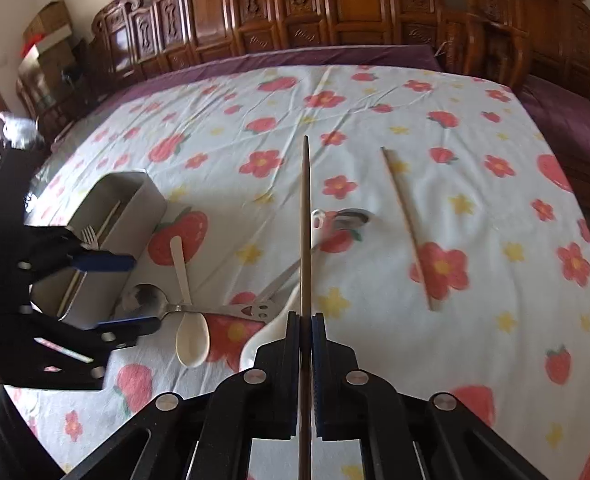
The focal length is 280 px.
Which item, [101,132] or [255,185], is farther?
[101,132]

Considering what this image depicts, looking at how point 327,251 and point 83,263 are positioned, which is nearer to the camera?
point 83,263

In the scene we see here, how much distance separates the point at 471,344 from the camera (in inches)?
6.92

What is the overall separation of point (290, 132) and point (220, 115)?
6.65 inches

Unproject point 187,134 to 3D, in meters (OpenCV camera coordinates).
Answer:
(-0.190, -0.185, 0.446)

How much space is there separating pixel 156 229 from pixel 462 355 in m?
0.343

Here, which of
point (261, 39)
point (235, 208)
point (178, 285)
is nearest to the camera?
point (178, 285)

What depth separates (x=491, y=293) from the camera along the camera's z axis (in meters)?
0.195

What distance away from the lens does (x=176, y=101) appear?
57.5 centimetres

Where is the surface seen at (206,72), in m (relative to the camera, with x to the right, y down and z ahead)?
(-0.389, -0.729, 1.028)

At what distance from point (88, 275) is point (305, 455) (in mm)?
254

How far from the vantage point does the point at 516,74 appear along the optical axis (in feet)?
1.406

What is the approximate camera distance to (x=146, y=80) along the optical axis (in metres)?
1.316

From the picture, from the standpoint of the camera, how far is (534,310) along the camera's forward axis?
0.571 ft

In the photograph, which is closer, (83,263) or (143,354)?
(83,263)

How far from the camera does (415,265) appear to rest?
22.6cm

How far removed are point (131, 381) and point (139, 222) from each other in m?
0.174

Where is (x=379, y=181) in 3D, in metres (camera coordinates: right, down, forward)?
(0.090, -0.064, 0.292)

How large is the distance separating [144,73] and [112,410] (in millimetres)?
1761

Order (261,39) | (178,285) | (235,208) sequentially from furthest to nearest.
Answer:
(261,39)
(235,208)
(178,285)

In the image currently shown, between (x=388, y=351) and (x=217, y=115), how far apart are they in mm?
467

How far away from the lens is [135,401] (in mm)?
194

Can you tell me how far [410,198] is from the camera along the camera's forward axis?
27.1cm
